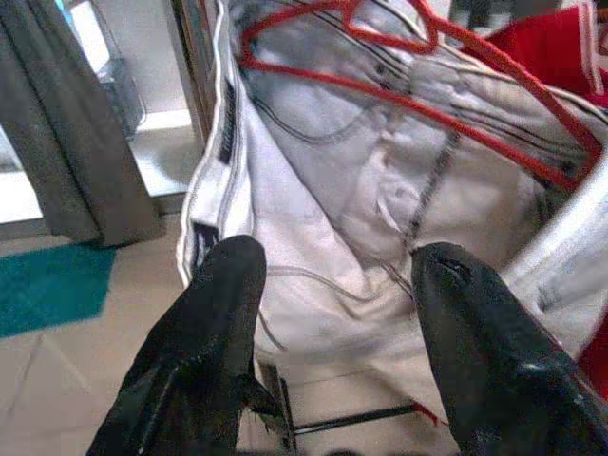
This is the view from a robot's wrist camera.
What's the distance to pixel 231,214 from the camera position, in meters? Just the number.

0.241

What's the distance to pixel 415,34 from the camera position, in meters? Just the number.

0.263

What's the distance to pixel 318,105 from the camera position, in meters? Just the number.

0.346

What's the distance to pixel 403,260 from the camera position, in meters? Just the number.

0.414

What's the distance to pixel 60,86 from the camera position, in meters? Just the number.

0.888

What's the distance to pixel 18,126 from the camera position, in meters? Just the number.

0.912

